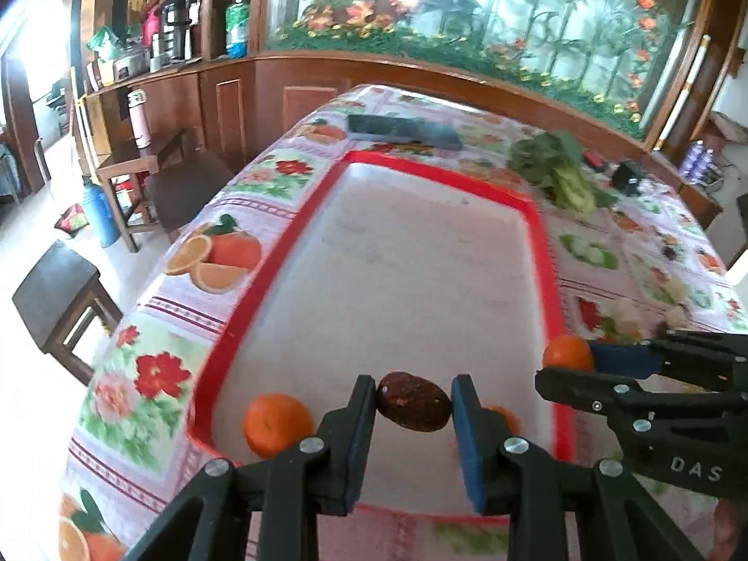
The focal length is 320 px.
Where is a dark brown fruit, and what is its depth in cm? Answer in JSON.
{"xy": [414, 401], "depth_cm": 11.0}
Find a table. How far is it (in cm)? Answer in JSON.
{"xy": [172, 339], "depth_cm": 16.3}
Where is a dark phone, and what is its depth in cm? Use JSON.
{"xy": [404, 131], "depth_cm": 40.1}
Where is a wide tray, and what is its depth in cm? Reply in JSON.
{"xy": [434, 290], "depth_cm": 23.8}
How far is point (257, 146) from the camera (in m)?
1.22
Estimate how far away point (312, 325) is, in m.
0.20
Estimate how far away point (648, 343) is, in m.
0.14
